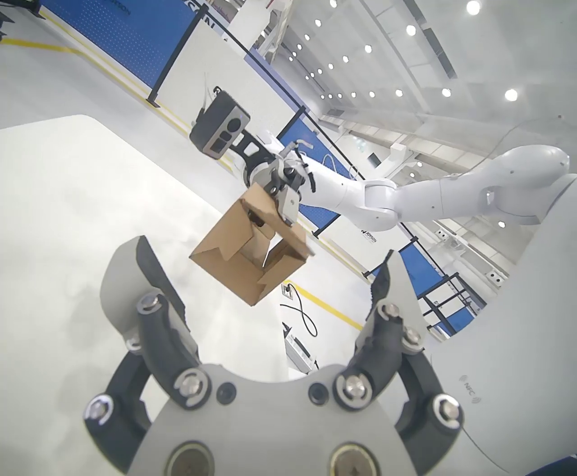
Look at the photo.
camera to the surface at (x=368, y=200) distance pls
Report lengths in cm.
Roughly 46.4 cm.
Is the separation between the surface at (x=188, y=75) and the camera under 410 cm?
Yes
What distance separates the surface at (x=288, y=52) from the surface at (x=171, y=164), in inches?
About 225.4 in apart.
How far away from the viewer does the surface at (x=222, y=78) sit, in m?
2.386 m, roughly.
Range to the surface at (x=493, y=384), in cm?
Depth: 25.8 cm.
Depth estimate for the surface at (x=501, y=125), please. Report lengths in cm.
It's roughly 365.9 cm from the lens.
